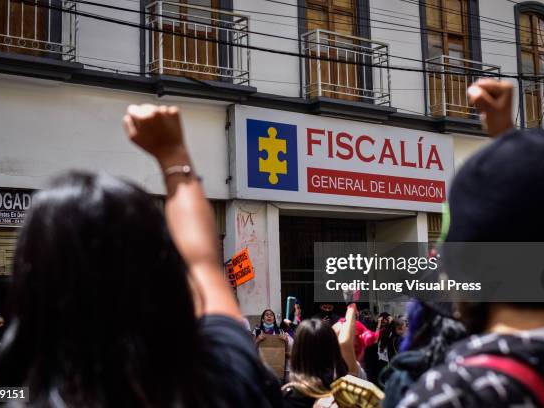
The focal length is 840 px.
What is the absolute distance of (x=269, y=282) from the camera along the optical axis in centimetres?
1348

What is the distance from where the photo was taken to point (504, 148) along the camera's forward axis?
1512 mm

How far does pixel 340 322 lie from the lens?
5109 millimetres

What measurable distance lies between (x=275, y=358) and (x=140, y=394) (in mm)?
9574

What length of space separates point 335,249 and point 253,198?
277 centimetres

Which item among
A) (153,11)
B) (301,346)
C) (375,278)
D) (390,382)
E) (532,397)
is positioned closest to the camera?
(532,397)

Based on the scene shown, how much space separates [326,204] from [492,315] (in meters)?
12.7

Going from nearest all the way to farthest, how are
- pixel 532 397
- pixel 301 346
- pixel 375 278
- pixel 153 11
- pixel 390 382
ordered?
pixel 532 397, pixel 390 382, pixel 301 346, pixel 153 11, pixel 375 278

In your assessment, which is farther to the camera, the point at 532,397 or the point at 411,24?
the point at 411,24

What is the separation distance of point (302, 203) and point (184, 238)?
1241 centimetres

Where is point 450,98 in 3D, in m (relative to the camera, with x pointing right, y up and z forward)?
(3.42, 2.02, 16.23)

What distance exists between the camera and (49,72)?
11392mm

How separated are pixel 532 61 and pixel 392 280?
279 inches

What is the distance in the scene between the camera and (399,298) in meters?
15.0

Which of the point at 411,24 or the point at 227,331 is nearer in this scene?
the point at 227,331

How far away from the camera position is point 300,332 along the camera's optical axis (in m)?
4.48

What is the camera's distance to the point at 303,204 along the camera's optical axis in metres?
14.0

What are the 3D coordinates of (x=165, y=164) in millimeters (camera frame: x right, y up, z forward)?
(-206, 76, 1633)

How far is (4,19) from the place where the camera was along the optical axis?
1160 cm

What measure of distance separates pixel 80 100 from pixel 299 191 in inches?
152

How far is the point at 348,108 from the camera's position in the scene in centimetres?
1441

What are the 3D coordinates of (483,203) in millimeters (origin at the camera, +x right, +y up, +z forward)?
(371, 1, 1487)

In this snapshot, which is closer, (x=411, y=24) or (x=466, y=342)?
(x=466, y=342)
